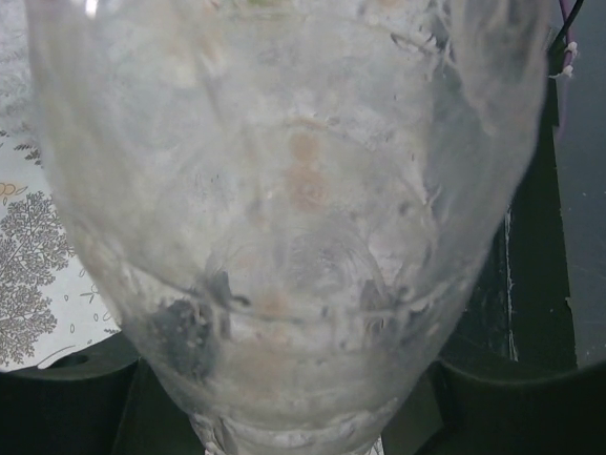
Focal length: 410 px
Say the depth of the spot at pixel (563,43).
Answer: 46.2 cm
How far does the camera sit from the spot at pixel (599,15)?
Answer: 50.1 cm
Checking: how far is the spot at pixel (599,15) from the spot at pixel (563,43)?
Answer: 9.2 cm
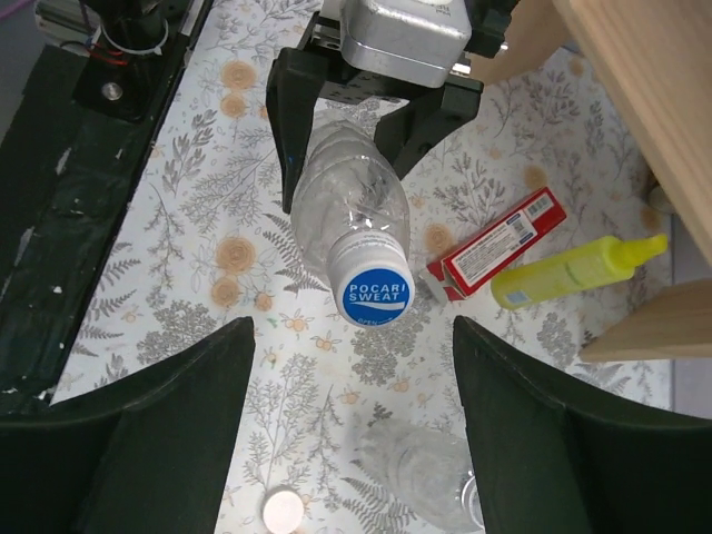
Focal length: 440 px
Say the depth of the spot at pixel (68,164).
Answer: 43.2 cm
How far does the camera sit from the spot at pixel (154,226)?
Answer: 43.9 cm
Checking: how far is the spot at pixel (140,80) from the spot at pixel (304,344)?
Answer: 33.3 cm
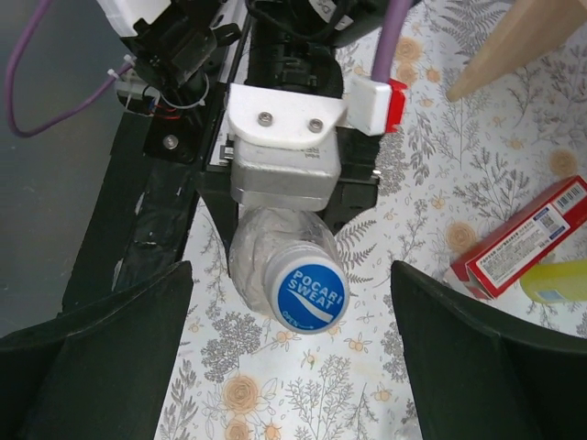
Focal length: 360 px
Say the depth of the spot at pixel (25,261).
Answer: 43.8 cm
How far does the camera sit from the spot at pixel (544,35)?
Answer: 43.5 cm
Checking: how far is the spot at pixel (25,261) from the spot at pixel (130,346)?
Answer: 44.9 cm
